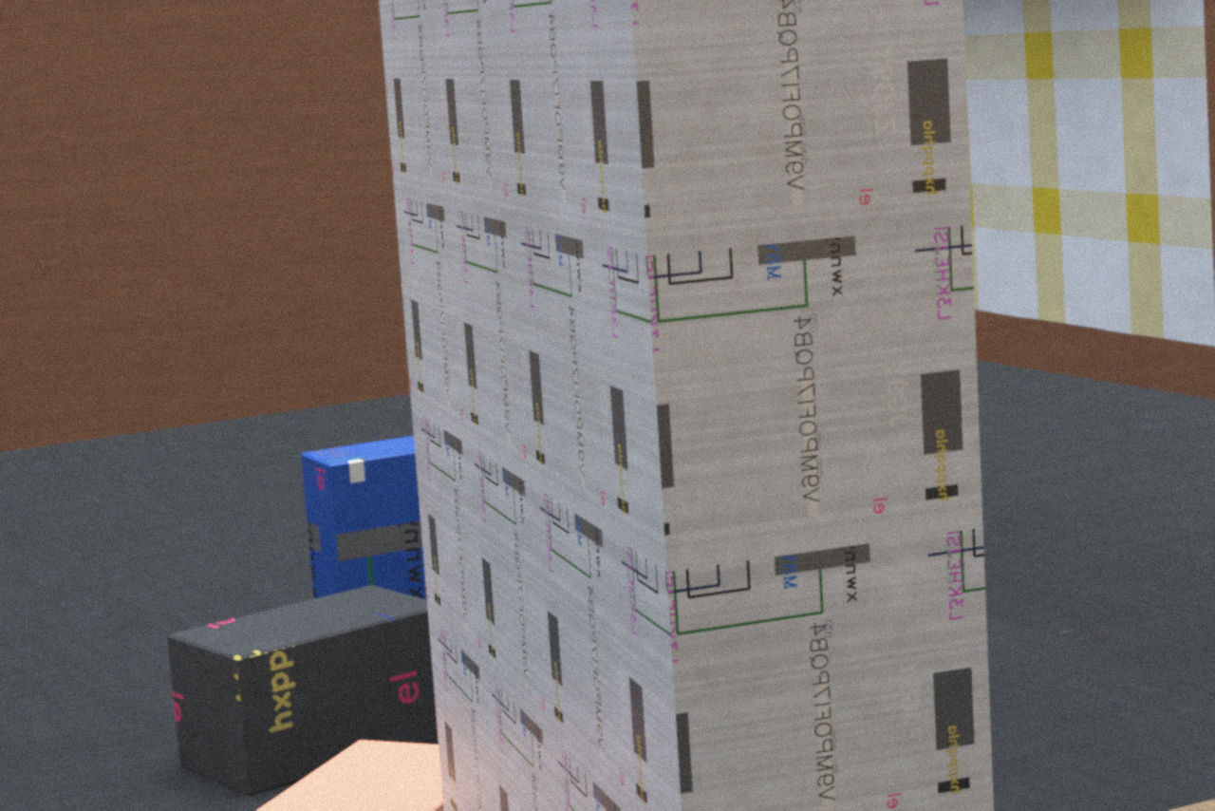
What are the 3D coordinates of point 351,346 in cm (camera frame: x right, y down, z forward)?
(-41.7, -9.7, 368.5)

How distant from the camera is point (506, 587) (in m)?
0.476

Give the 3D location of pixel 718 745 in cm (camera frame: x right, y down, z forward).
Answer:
(1.8, 5.7, 37.7)

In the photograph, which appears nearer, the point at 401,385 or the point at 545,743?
the point at 545,743

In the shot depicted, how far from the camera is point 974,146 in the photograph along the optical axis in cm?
73.5

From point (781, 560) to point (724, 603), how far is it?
0.039 ft

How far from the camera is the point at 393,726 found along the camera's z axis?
709 mm

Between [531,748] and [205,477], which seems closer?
[531,748]

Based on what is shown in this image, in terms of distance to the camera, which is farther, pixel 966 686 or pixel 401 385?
pixel 401 385

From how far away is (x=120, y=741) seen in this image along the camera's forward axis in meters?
0.742

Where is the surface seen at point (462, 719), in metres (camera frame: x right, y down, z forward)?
(-0.034, 0.074, 0.532)

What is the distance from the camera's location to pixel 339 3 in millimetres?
3598

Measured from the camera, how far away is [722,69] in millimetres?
360

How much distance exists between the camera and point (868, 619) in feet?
1.253

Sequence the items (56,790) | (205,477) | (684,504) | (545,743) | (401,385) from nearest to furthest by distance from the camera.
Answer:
(684,504) < (545,743) < (56,790) < (205,477) < (401,385)

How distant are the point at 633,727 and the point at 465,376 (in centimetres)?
11.7

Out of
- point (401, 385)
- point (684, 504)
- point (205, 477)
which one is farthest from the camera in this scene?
point (401, 385)

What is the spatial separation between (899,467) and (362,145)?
10.879 feet

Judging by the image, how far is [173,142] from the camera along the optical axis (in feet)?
11.780

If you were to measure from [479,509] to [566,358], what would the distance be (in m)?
0.087

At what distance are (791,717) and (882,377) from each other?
5.9 centimetres

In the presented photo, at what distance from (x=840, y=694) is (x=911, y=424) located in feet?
0.155

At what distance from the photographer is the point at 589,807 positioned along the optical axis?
0.432 meters
